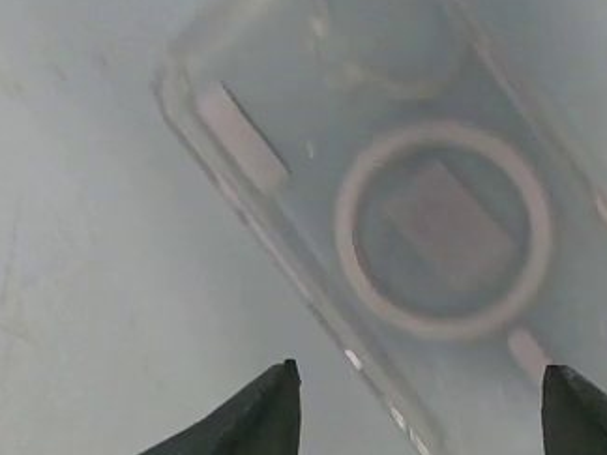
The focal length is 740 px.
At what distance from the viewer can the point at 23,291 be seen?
237mm

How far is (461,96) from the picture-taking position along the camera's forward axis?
176 mm

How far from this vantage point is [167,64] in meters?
0.205

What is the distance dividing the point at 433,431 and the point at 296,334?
4.6 cm

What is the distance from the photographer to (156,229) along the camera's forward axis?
21.5 centimetres

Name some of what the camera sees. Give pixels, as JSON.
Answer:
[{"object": "clear case", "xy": [437, 218]}]

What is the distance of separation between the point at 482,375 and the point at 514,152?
0.058m

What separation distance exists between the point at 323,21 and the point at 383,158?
0.036 metres

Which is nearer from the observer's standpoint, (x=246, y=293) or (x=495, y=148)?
(x=495, y=148)

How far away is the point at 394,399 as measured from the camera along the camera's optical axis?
0.197 m

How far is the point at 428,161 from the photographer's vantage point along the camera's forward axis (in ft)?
0.597

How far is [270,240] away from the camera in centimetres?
20.2

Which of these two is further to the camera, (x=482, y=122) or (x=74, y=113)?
(x=74, y=113)

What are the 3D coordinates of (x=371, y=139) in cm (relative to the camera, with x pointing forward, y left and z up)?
(18.7, -1.8, 2.2)

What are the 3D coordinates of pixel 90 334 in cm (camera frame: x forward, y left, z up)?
(23.0, 6.3, -3.2)

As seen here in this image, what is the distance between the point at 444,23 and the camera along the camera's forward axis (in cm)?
17.5

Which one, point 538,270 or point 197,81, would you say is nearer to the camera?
point 538,270

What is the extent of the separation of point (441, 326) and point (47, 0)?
137 mm
